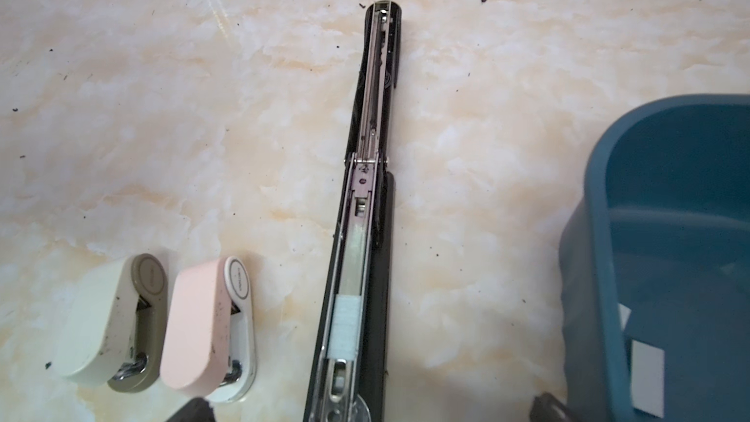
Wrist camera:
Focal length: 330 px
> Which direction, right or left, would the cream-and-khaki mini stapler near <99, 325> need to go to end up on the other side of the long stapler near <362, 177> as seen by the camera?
Right
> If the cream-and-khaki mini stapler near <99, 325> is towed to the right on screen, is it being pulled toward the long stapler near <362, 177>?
Yes
